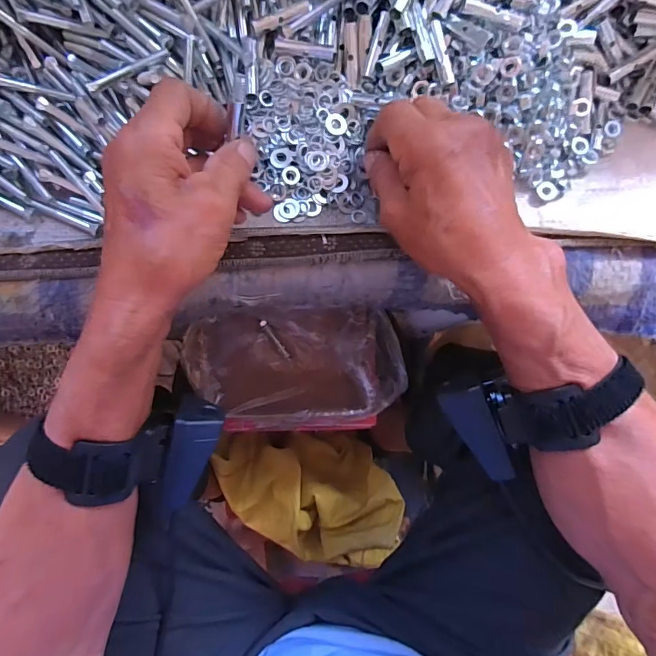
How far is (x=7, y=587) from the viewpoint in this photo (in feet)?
0.66

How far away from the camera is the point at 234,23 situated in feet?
1.01

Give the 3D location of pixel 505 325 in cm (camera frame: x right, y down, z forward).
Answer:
(9.8, -0.2, 25.5)

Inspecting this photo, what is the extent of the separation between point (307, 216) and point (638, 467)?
0.25 meters

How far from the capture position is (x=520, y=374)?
0.878 ft

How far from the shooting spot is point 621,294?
1.217ft

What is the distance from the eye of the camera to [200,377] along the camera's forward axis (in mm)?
434

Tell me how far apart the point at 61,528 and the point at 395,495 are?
18.83 inches

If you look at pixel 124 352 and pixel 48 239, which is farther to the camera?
pixel 48 239

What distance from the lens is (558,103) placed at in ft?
1.08

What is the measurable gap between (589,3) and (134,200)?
0.36 m

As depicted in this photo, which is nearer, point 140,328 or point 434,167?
point 140,328

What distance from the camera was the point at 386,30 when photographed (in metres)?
0.31

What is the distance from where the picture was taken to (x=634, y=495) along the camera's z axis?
0.25 meters

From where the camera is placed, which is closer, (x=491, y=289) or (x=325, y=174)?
(x=491, y=289)

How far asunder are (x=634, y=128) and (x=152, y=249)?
0.38m

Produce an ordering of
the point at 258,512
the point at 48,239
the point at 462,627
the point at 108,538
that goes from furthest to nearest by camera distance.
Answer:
1. the point at 258,512
2. the point at 462,627
3. the point at 48,239
4. the point at 108,538

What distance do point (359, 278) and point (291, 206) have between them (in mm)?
75

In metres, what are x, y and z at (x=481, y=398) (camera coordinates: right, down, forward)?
(0.096, 0.045, 0.285)

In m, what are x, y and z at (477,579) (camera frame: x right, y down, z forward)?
(0.123, 0.212, 0.376)

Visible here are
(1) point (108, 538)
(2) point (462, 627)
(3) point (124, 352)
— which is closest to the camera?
(3) point (124, 352)

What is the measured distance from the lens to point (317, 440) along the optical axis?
0.71 m

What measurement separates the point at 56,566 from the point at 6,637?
0.04m
